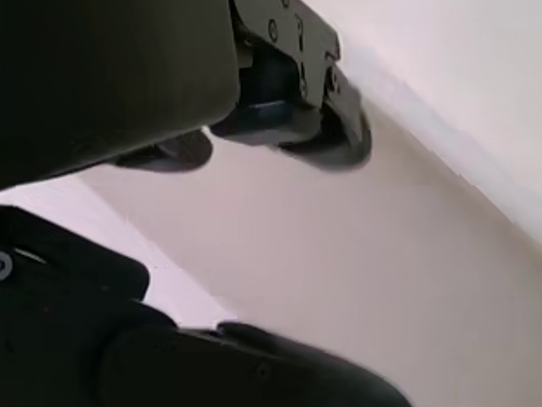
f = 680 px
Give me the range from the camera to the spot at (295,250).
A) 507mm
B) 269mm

A) 507mm

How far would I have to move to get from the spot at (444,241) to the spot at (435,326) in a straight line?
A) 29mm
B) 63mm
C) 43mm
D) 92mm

B) 63mm

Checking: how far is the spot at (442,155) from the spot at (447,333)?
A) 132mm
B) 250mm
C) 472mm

A) 132mm

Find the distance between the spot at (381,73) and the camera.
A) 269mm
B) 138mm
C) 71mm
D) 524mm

D) 524mm

